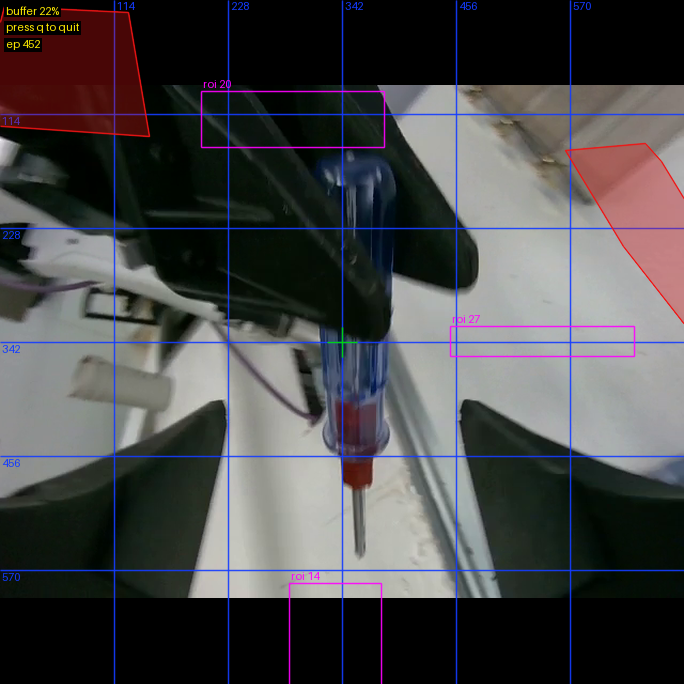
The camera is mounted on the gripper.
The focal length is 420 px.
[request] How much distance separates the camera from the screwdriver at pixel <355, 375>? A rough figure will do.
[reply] 12 centimeters
